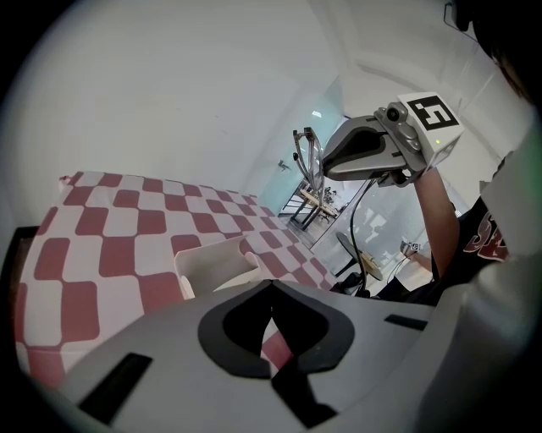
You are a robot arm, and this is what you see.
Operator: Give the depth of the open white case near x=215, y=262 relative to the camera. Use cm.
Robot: It's about 24 cm away.
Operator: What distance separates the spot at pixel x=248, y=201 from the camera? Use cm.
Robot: I'd estimate 63 cm.
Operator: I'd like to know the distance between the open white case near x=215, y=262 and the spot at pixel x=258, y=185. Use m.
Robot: approx 1.43 m
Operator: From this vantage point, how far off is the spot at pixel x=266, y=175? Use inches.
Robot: It's about 61 in away.
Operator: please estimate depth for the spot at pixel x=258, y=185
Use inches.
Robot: 62 in from the camera.
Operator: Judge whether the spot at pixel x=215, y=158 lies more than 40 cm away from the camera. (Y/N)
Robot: Y
